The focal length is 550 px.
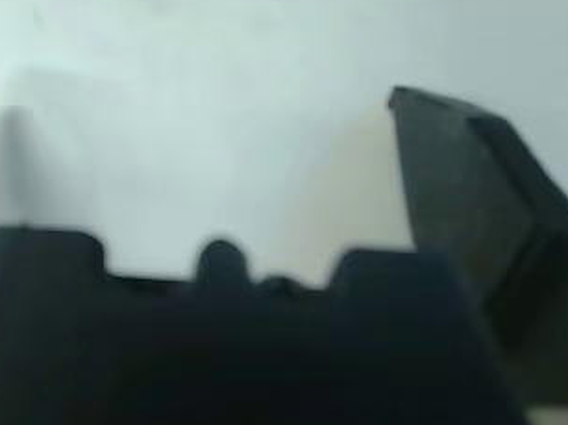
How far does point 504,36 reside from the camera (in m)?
0.133

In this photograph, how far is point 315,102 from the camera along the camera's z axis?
0.125 metres

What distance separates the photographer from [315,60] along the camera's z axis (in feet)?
0.418

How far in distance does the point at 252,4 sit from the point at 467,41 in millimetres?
51

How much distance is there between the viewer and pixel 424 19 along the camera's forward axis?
0.132m

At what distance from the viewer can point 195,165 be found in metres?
0.120

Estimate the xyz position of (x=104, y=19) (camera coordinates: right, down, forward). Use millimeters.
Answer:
(-43, -47, 124)

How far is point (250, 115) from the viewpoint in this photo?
123 millimetres

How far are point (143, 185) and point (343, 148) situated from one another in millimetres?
45

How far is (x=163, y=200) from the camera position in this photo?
118 millimetres

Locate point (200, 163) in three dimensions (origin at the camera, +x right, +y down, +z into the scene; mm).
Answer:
(-18, -11, 120)

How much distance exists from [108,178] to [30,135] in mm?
21

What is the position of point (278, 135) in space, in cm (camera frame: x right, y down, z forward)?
(-0.1, -1.7, 12.3)

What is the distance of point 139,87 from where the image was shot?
0.122m

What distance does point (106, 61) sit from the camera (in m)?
0.122

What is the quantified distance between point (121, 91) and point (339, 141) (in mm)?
51
